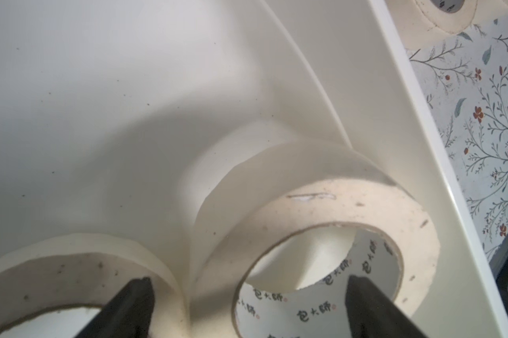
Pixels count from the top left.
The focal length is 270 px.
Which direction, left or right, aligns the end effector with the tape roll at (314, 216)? That's right.
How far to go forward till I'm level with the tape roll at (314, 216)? Still 14 millimetres.
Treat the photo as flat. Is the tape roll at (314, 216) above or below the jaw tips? The tape roll at (314, 216) appears above the jaw tips in the photo.
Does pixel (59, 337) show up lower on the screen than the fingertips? Yes.
